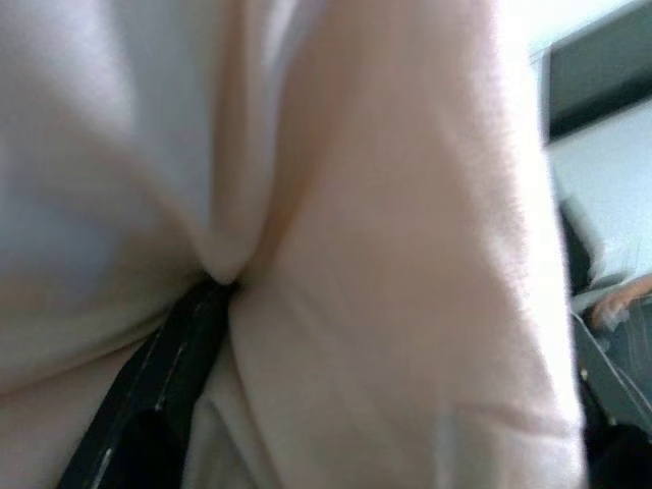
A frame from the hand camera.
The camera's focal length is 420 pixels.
<question>Compute the norm of the vector from the spot at pixel x=54, y=304 to the spot at pixel x=73, y=320. Use cm.</question>
<answer>0.5 cm</answer>
<question>The spot at pixel x=249, y=262 is how far from the spot at pixel x=239, y=416? Use cm.</question>
<answer>2.9 cm</answer>
<question>If I'm looking through this camera, how far away is the spot at pixel x=257, y=339? Use cm.</question>
<answer>7.7 cm</answer>
